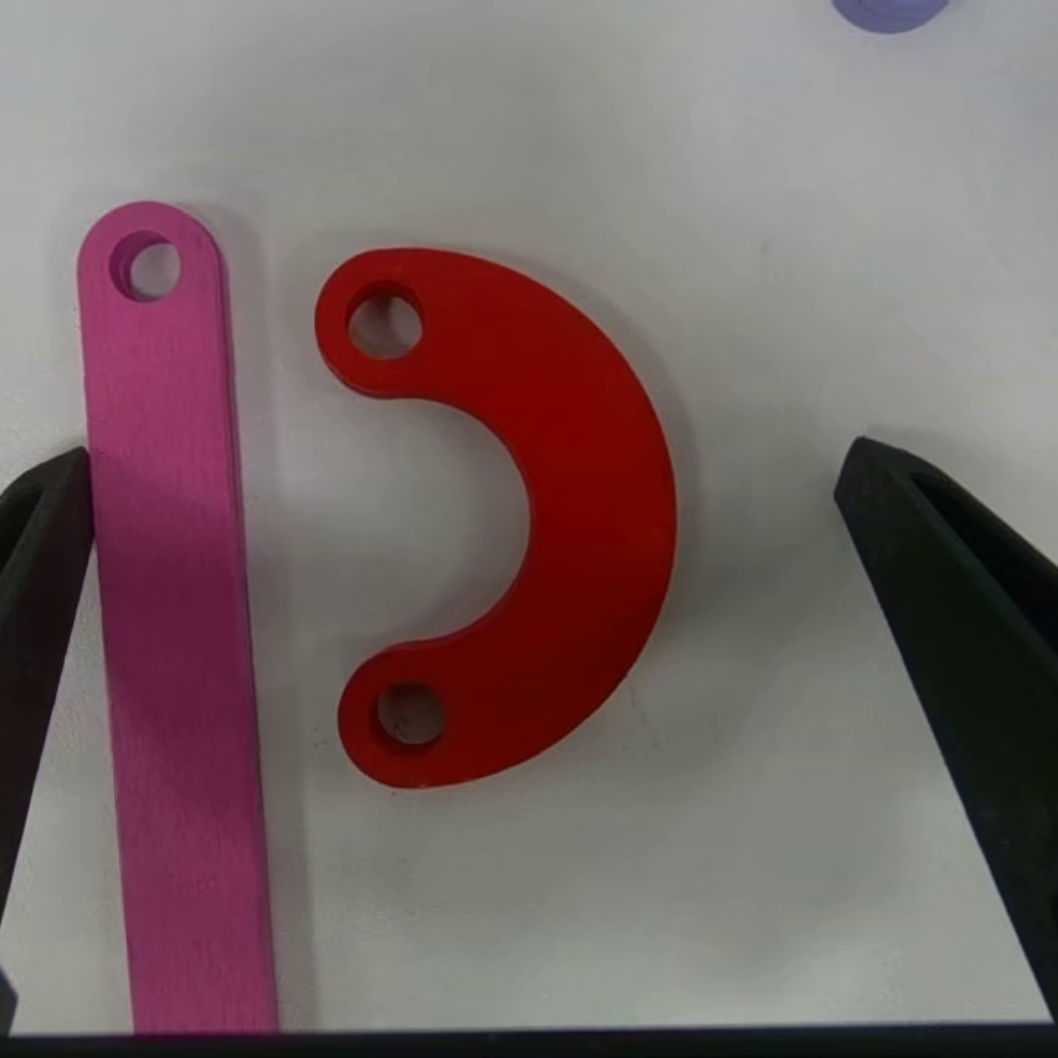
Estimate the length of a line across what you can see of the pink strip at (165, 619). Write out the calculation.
Physical size ~ 2.0 cm
Edge pixels: (102, 624), (247, 613)
Size in pixels = sqrt((247 - 102)**2 + (624 - 613)**2) = 145 px
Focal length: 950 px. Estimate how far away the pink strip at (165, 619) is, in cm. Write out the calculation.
Distance = focal length * physical size / size in pixels = 950 * 2.0 / 145 = 13.1 cm
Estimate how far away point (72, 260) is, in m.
0.129
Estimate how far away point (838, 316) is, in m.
0.129
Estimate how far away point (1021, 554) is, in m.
0.094
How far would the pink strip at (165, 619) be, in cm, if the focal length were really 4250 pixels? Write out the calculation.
Distance = focal length * physical size / size in pixels = 4250 * 2.0 / 145 = 58.6 cm
